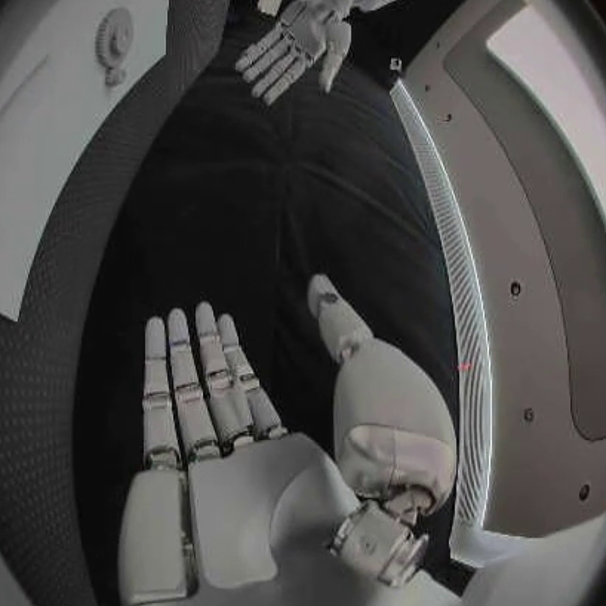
Is point 383,230 or is point 436,209 the farther one from the camera? Tell me briefly. Answer: That would be point 436,209.
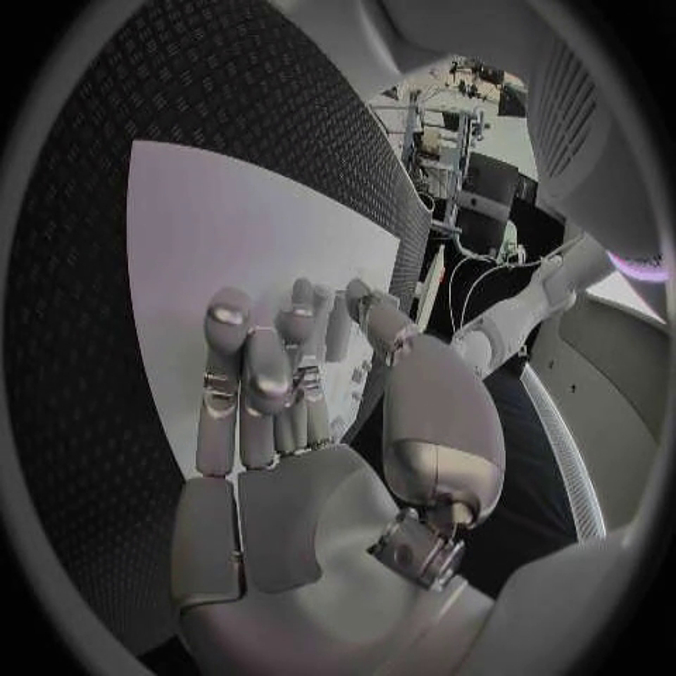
Is point 231,216 or is point 200,161 the farther one from the camera? Tell me briefly. Answer: That would be point 231,216.
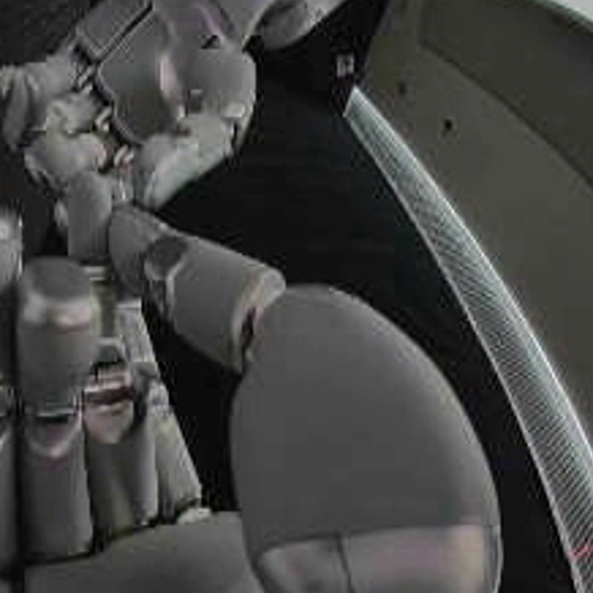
Is point 471,257 or is point 499,414 the farther one from the camera? Tell me briefly. Answer: That would be point 471,257.
